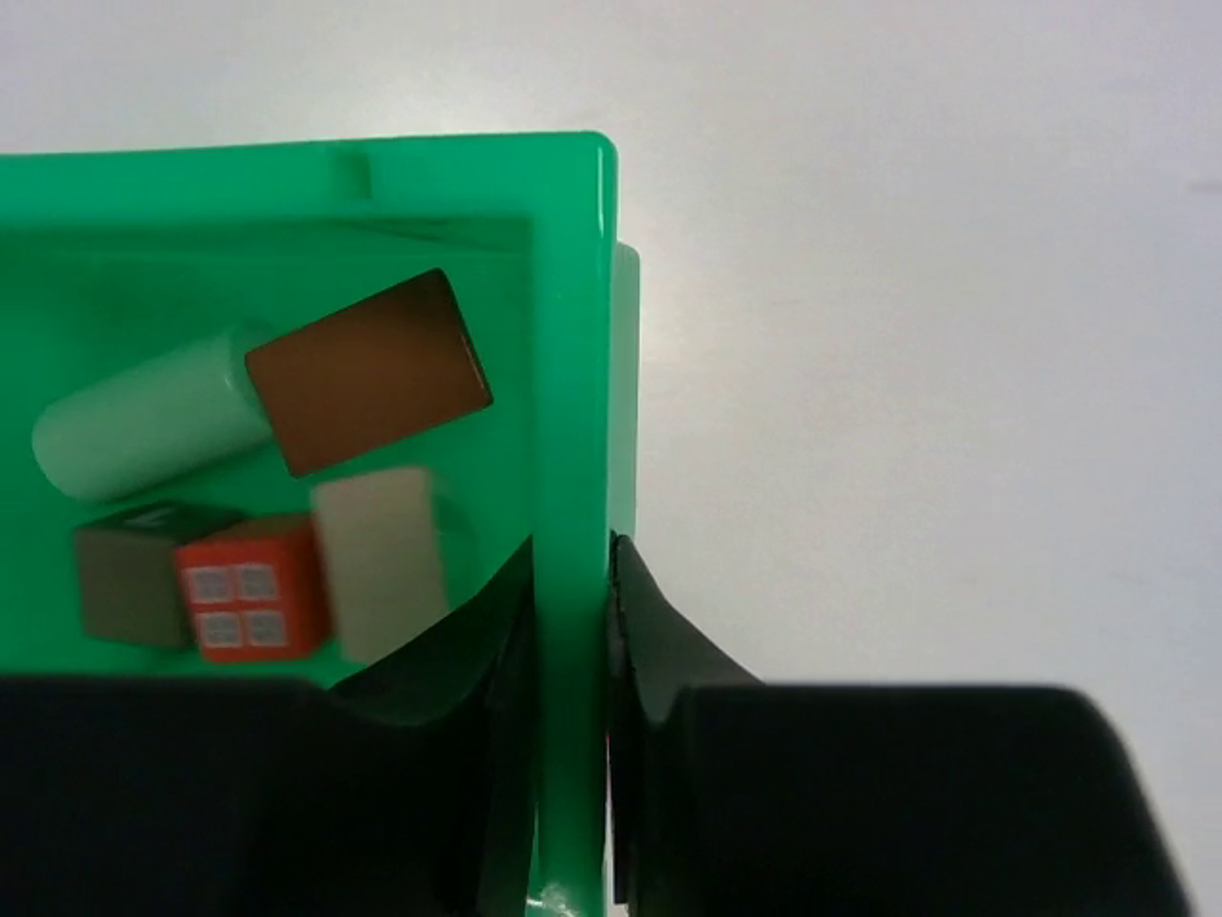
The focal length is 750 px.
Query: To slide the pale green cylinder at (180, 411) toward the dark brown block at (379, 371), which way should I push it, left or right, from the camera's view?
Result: Right
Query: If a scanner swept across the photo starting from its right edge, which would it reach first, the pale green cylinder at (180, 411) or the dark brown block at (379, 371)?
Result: The dark brown block
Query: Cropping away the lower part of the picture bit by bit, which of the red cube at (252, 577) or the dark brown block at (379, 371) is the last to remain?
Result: The dark brown block
